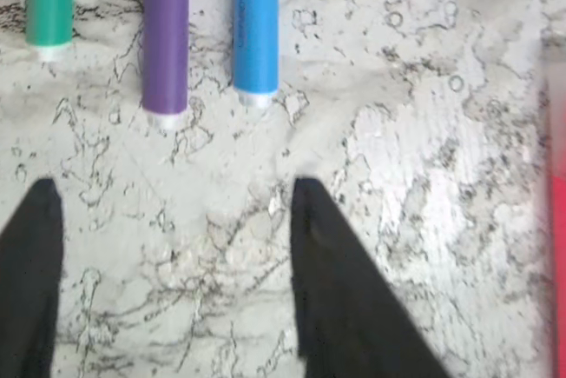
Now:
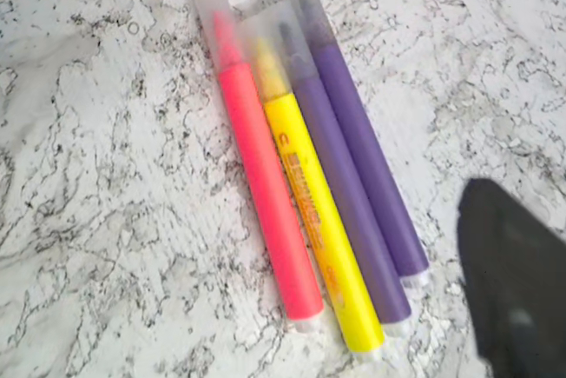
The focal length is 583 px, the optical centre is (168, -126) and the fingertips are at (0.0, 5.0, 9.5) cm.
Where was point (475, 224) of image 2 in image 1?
out of view
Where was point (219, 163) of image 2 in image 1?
[523, 271]
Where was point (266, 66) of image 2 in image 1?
out of view
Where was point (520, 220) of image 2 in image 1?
out of view
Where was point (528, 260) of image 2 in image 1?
out of view
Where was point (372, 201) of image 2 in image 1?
out of view
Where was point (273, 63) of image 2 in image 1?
out of view
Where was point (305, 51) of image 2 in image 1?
out of view
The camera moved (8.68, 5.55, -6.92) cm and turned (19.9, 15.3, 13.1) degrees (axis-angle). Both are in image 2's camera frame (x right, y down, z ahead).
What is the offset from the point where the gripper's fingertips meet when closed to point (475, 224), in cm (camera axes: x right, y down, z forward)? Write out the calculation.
In image 1: out of view, so can't triangulate
Depth ≈ 9.1 cm
Right of the camera ≈ 4.8 cm
Down from the camera ≈ 5.1 cm
From the fingertips = (right, down, depth) - fingertips = (4.8, 5.1, 9.1) - (0.0, 5.0, 9.5) = (4.8, 0.1, -0.4) cm
If I closed now, would that point be between the fingertips? maybe
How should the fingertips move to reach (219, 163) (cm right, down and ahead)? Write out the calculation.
In image 1: (523, 271)
Lens distortion: small
Without the rotation = (523, 271) rotated by (-19.9, -15.3, -13.1) degrees = (523, 458)
Shift in x = 523 - 219 = 304 px
Pixels from centre = 523 - 168 = 355 px
Depth = (focal length × move right - pixels from centre × move ahead) / shift = (583 × 8.68 - 355 × (-6.92)) / 304 = (5060.44 - (-2456.6)) / 304 = 7517.04 / 304 = 24.7 cm
Right of the camera ≈ 2.1 cm
Down from the camera ≈ 11.4 cm
From the fingertips = (right, down, depth) - fingertips = (2.1, 11.4, 24.7) - (0.0, 5.0, 9.5) = (2.1, 6.4, 15.2) cm
If I closed now, would that point be between the fingertips? no
